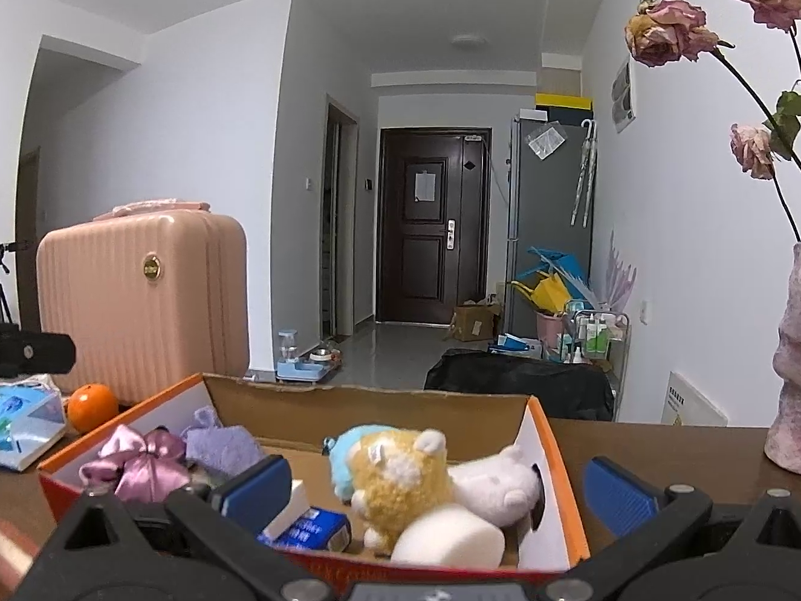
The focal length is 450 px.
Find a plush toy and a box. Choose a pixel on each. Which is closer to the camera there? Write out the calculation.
Plush toy: at (399, 472), depth ≈ 22.0 cm
Box: at (292, 420), depth ≈ 40.8 cm
Comparison: 22.0 < 40.8
Answer: plush toy
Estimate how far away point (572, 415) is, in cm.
109.9
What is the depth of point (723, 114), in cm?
88.3
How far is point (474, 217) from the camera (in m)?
4.504
